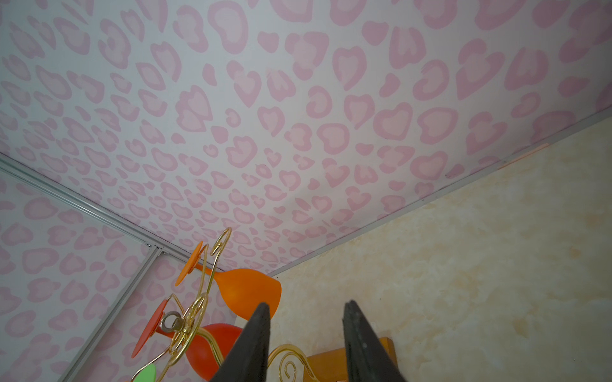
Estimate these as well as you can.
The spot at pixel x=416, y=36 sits thirty-three centimetres from the camera.
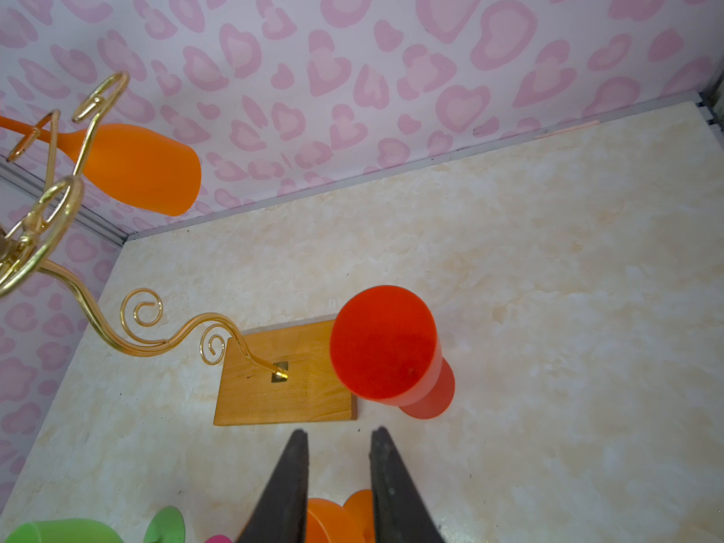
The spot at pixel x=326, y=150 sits fifty-four centimetres from the camera.
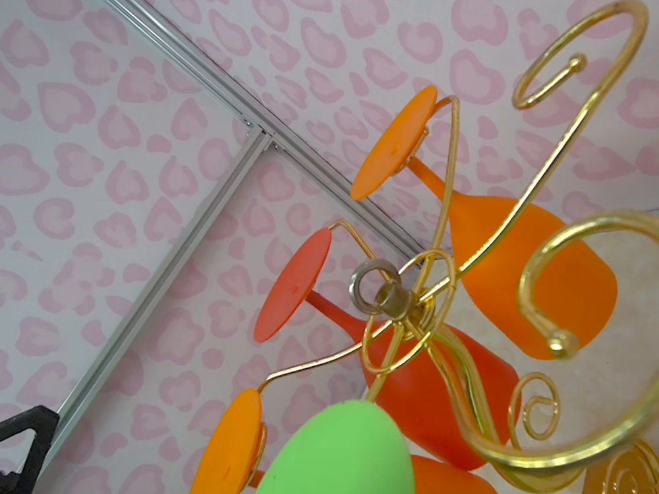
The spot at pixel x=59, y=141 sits seventy-four centimetres from the camera.
